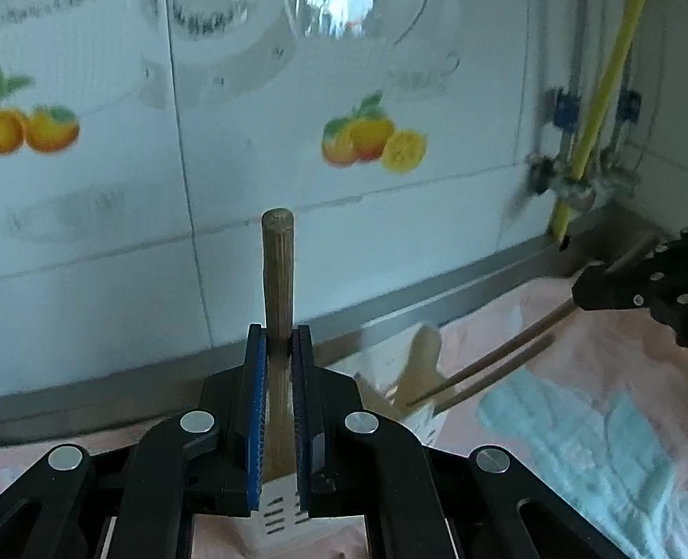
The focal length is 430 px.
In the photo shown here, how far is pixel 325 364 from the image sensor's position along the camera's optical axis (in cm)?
37.8

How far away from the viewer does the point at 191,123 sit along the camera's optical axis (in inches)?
9.35

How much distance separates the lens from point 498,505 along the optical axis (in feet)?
0.199

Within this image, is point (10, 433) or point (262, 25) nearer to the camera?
point (262, 25)

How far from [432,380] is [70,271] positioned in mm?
287

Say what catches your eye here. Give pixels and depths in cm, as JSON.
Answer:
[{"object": "wall tiles", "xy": [346, 226], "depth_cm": 34.4}, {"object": "round wooden chopstick", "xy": [277, 267], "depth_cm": 10.6}]

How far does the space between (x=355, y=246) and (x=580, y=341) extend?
0.363 meters

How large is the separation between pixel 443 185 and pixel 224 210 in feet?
0.667

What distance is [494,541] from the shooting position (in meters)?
0.056

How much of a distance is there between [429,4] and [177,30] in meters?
0.191

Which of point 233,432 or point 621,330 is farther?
point 621,330

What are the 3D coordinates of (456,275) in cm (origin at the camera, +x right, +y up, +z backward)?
(12.0, 0.3, -44.6)

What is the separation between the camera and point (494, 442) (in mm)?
404

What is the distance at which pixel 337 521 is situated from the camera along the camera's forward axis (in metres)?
0.314

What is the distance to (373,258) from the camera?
14.96 inches

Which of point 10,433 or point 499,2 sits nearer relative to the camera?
point 10,433

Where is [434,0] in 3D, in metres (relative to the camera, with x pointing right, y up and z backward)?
(0.078, 0.210, -0.273)

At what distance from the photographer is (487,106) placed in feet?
1.173
